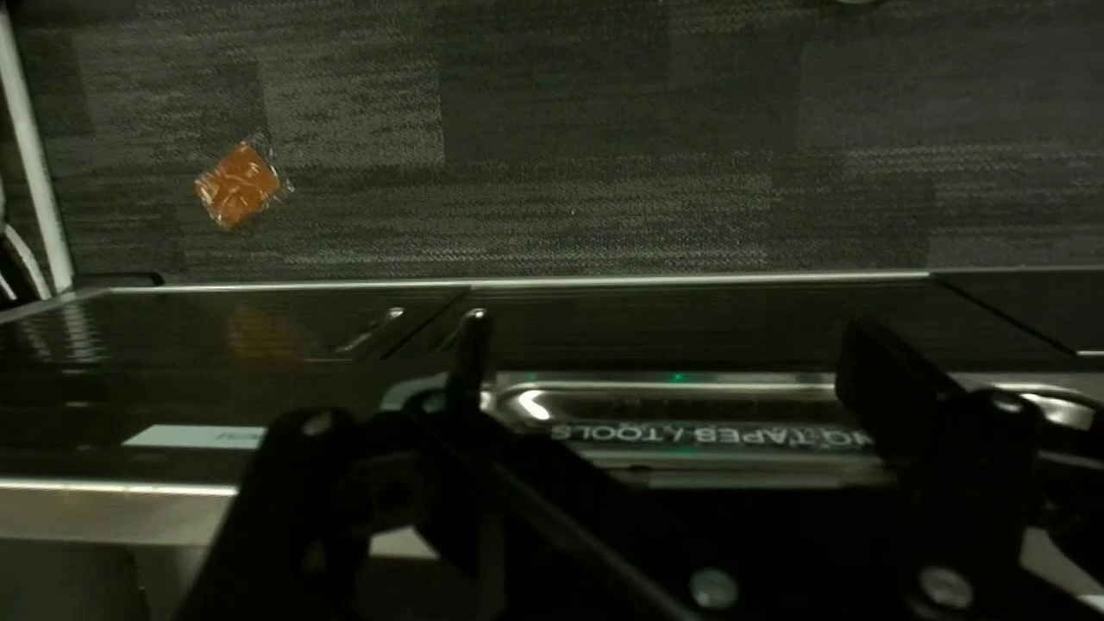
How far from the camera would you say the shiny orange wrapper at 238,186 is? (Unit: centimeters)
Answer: 115.2cm.
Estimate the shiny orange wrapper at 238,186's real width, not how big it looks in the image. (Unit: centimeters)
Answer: 11.8cm.
